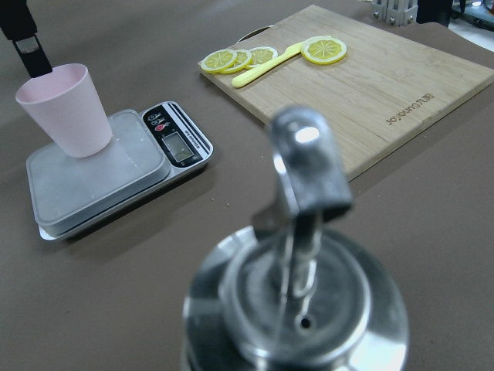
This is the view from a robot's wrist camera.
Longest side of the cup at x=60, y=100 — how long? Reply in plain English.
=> At full length, the cup at x=60, y=100 measures close to 3.9 inches.
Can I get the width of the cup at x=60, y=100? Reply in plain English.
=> To fit around the cup at x=60, y=100, the fingers should spread 2.6 inches.
